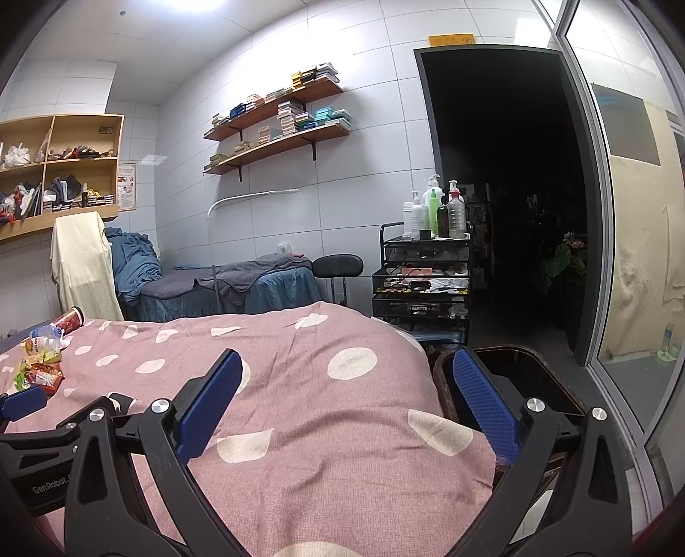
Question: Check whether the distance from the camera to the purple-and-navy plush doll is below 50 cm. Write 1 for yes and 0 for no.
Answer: Not found

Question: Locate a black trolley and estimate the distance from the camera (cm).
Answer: (422, 291), 82 cm

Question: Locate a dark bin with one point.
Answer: (527, 377)

